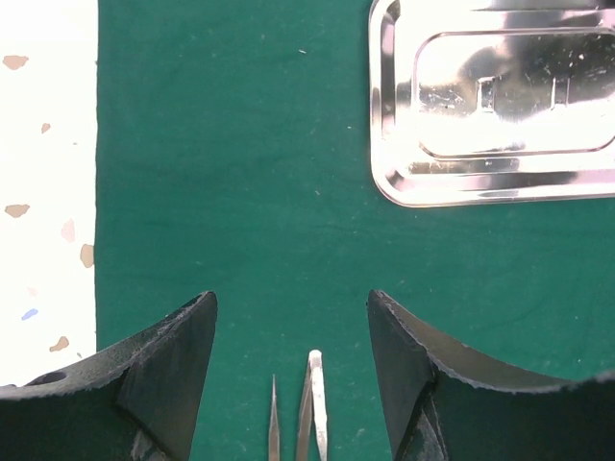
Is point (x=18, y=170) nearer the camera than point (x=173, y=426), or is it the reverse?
point (x=173, y=426)
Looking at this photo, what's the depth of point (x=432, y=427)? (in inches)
approximately 3.0 inches
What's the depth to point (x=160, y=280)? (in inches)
approximately 11.7 inches
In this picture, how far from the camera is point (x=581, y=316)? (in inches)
approximately 12.8 inches
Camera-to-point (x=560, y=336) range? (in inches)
approximately 12.9 inches
